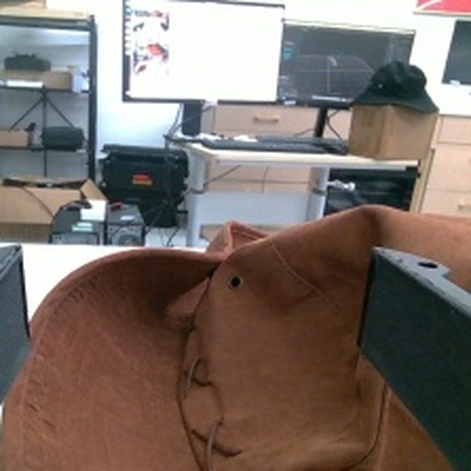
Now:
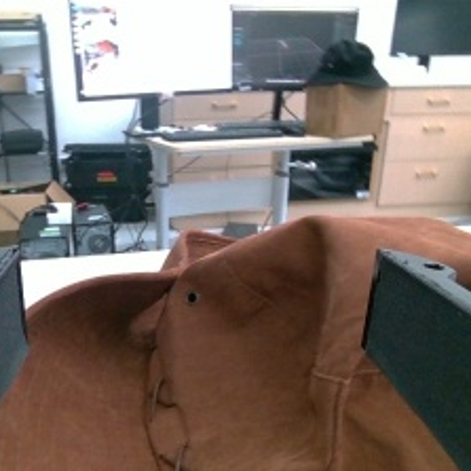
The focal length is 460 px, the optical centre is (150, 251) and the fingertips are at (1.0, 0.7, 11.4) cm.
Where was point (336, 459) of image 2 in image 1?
[380, 442]
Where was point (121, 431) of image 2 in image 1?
[155, 404]
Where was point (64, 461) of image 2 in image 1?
[101, 419]
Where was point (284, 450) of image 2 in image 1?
[323, 433]
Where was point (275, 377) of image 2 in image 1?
[318, 363]
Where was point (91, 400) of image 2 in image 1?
[128, 369]
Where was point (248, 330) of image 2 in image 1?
[292, 317]
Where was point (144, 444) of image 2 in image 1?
[177, 418]
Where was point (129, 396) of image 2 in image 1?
[164, 372]
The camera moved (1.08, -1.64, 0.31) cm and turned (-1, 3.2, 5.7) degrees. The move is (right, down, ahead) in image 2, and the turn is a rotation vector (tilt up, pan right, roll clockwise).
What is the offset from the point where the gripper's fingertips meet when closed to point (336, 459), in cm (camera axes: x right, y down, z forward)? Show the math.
Match in image 1: (380, 442)
Lens distortion: small
Without the rotation = (380, 442) rotated by (1, -3.2, -5.7) degrees = (364, 406)
Disparity in y = 406 - 459 = -53 px
Pixels from centre = 406 - 251 = 155 px
Depth = (focal length * move down - pixels from centre * move ahead) / disparity = (460 * (-1.64) - 155 * 0.31) / (-53) = (-754.4 - 48.05) / (-53) = -802.45 / (-53) = 15.1 cm
Right of the camera = (x - centre x) * depth / focal length = (336 - 150) * 15.1 / 460 = 6.1 cm
Down from the camera = (y - centre y) * depth / focal length = (459 - 251) * 15.1 / 460 = 6.8 cm
From the fingertips = (right, down, depth) - fingertips = (6.1, 6.8, 15.1) - (1.0, 0.7, 11.4) = (5.1, 6.1, 3.7) cm
Between the fingers? no
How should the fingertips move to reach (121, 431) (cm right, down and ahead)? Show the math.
Match in image 1: (155, 404)
Lens distortion: small
Without the rotation = (155, 404) rotated by (1, -3.2, -5.7) degrees = (144, 395)
Disparity in y = 395 - 431 = -36 px
Pixels from centre = 395 - 251 = 144 px
Depth = (focal length * move down - pixels from centre * move ahead) / disparity = (460 * (-1.64) - 144 * 0.31) / (-36) = (-754.4 - 44.64) / (-36) = -799.04 / (-36) = 22.2 cm
Right of the camera = (x - centre x) * depth / focal length = (121 - 150) * 22.2 / 460 = -1.4 cm
Down from the camera = (y - centre y) * depth / focal length = (431 - 251) * 22.2 / 460 = 8.7 cm
From the fingertips = (right, down, depth) - fingertips = (-1.4, 8.7, 22.2) - (1.0, 0.7, 11.4) = (-2.4, 8.0, 10.8) cm
Between the fingers? no
